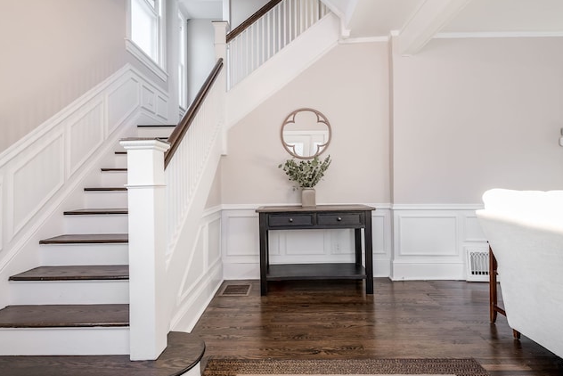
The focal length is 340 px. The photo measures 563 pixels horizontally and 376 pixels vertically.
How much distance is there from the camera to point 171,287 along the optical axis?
6.72 feet

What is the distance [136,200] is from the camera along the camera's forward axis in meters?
1.67

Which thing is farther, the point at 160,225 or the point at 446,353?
the point at 446,353

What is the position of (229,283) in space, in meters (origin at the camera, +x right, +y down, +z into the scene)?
(-0.55, 1.02, 3.65)

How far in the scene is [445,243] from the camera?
12.2 ft

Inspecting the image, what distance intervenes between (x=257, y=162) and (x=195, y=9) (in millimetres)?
3903

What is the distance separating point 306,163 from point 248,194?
74 centimetres

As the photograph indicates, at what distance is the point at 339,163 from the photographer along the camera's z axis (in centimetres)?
382

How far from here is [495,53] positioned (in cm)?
369

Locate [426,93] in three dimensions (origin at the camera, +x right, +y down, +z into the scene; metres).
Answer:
(1.56, -1.02, 3.71)

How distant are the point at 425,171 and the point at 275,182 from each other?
1.63m

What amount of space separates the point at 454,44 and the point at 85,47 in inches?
144

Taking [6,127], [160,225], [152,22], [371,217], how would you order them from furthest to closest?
[152,22] > [371,217] > [6,127] > [160,225]

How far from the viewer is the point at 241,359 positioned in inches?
80.3

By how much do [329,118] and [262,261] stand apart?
5.67 ft

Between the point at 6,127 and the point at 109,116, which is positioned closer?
the point at 6,127

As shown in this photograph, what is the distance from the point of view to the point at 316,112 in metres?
3.82

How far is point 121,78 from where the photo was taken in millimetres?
3518

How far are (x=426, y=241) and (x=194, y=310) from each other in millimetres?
2503

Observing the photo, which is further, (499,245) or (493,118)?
(493,118)

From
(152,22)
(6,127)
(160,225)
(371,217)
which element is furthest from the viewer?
(152,22)

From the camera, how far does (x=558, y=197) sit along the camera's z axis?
70.9 inches

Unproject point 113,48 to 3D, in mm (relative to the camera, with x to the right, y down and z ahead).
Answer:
(-1663, -1381, 3392)
